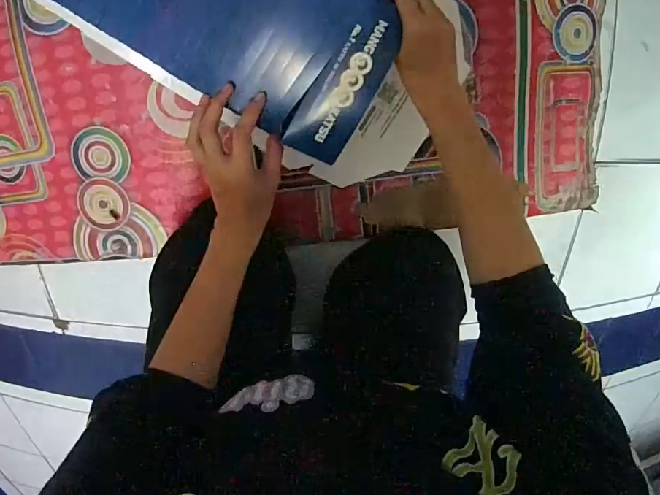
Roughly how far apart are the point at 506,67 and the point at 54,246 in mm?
698

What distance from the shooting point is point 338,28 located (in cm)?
37.1

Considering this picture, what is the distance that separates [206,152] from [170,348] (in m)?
0.185

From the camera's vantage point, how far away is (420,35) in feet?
1.204

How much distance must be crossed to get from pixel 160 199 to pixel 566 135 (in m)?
0.577

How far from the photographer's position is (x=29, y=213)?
574 millimetres

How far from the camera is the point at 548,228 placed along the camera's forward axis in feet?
2.231

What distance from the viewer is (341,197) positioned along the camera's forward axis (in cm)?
59.5

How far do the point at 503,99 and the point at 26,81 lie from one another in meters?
0.646

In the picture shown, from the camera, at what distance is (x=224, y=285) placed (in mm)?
417

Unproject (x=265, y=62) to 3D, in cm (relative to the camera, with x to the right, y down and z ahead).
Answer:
(-5.7, -16.8, 38.3)

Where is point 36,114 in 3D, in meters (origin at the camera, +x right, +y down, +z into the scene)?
(-0.400, -0.172, 0.500)

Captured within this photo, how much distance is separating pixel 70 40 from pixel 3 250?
1.216ft

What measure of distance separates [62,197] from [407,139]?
1.602 ft

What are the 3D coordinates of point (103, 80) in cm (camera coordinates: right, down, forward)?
(-28.3, -20.5, 48.4)

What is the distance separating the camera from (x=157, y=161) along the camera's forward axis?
1.811 feet

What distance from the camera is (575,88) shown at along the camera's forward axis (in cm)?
53.0

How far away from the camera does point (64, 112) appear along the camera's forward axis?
505 mm
